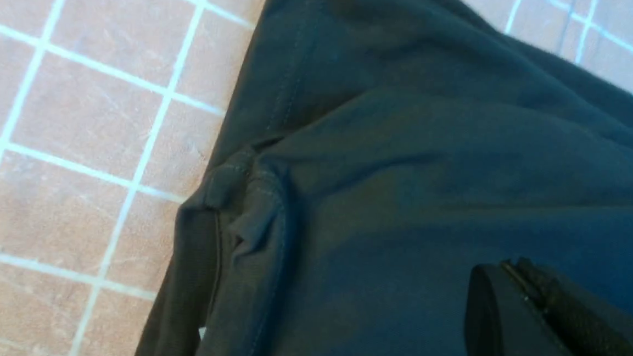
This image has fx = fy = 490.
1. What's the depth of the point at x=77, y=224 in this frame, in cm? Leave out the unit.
19.1
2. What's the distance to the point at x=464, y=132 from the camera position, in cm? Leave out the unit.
22.8
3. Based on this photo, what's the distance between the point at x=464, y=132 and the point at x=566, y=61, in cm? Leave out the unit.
8.3
